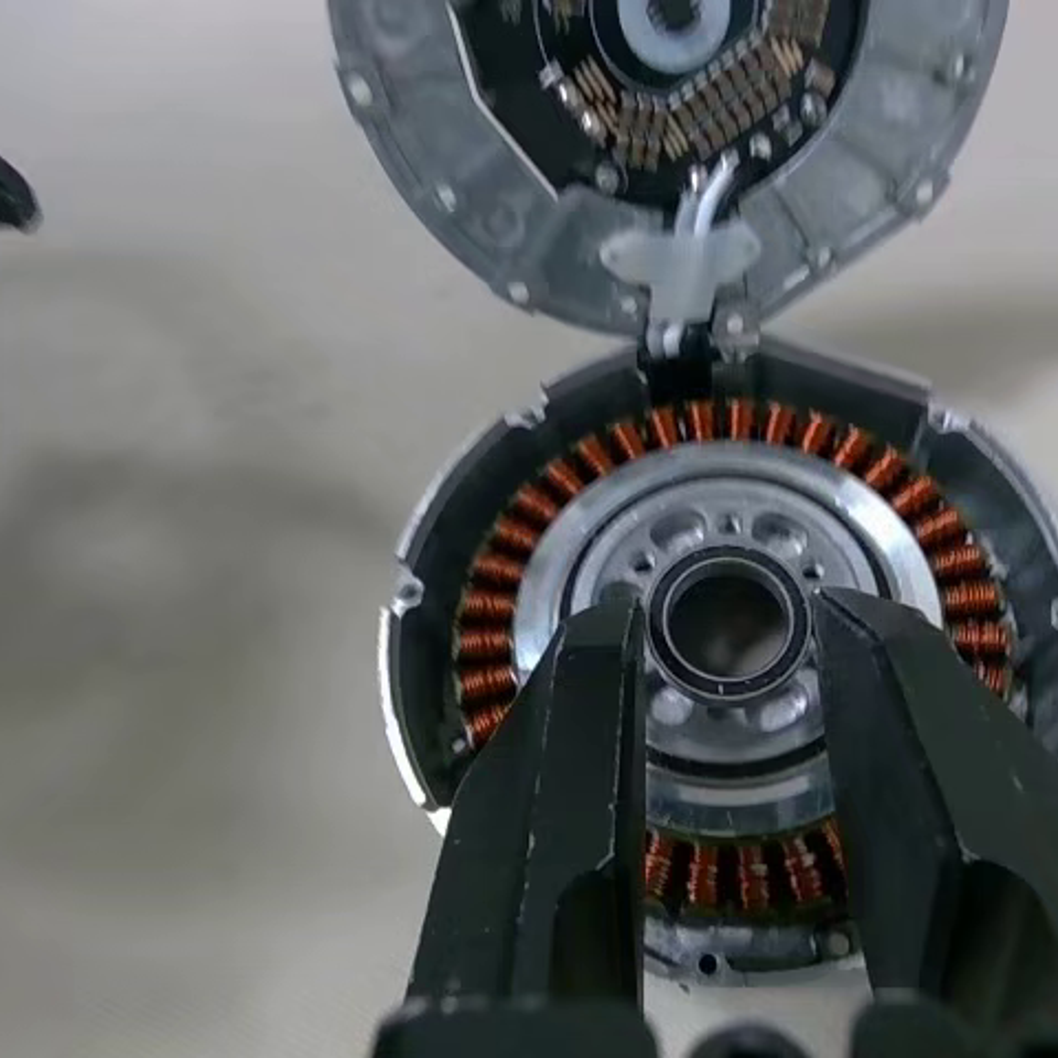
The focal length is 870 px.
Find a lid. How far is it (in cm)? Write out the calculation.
Location: (644, 166)
Endpoints: (389, 171), (946, 171)
Apparent size = 946 - 389 = 557 px
Real size ≈ 8.0 cm
Depth = focal length × real size / apparent size = 870 × 8.0 / 557 = 12.5 cm
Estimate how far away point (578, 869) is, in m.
0.060
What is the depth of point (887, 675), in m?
0.077
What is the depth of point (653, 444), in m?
0.134
